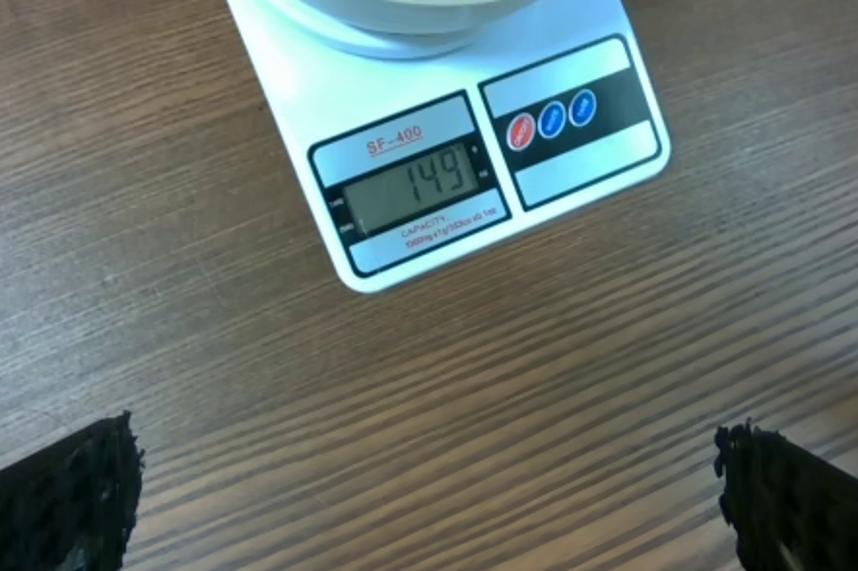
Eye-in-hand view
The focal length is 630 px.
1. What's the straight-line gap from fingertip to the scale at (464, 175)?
16.9 cm
